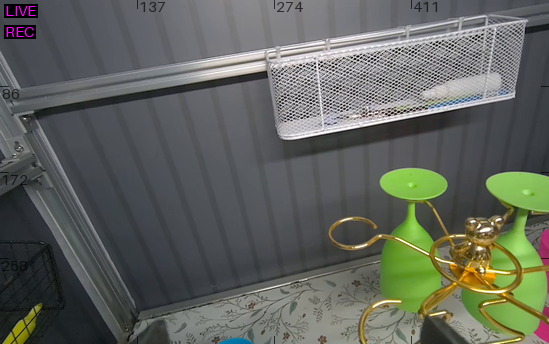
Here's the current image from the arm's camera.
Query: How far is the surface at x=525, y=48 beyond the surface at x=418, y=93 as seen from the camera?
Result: roughly 85 mm
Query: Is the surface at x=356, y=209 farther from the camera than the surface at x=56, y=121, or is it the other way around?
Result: the surface at x=356, y=209
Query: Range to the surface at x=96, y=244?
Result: roughly 586 mm
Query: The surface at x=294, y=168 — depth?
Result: roughly 566 mm
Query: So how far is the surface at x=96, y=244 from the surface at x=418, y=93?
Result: roughly 678 mm
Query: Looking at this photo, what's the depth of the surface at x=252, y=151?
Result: roughly 546 mm
